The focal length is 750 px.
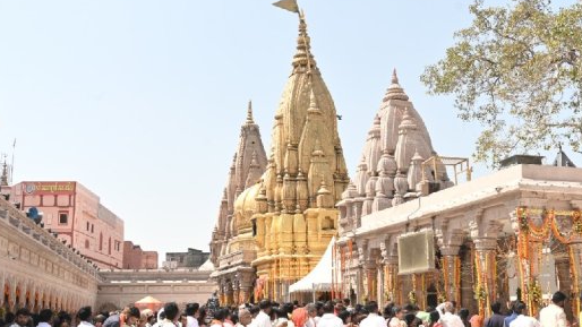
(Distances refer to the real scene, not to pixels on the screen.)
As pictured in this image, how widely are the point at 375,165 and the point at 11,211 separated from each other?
16.5 m

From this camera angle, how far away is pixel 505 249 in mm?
22376

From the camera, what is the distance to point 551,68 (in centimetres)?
2181

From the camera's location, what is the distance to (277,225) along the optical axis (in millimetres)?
48008

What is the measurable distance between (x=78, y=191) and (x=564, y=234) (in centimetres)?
6645

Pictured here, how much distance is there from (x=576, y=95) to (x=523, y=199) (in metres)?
6.51

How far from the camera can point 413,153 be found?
3355 centimetres

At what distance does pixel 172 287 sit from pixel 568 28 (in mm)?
50431

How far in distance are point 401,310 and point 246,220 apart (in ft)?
145

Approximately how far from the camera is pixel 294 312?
1346cm

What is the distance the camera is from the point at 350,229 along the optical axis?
33153mm

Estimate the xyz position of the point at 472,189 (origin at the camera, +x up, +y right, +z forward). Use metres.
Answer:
(-0.69, 4.79, 19.70)

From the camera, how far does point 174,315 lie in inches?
441

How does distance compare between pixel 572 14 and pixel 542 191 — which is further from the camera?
pixel 572 14

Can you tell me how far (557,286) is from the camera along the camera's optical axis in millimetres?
23792

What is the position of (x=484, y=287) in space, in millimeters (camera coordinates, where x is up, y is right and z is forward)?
(-3188, 4941, 19133)

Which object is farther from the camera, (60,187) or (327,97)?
(60,187)

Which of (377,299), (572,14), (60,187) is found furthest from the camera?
(60,187)

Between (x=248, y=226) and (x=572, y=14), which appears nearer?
(x=572, y=14)

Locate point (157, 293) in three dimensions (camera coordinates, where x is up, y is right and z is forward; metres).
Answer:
(-11.12, -11.34, 64.79)

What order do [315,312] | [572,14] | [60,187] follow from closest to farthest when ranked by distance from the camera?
[315,312] < [572,14] < [60,187]

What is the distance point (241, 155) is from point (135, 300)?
15952mm

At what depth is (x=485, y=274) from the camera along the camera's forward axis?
62.4 feet
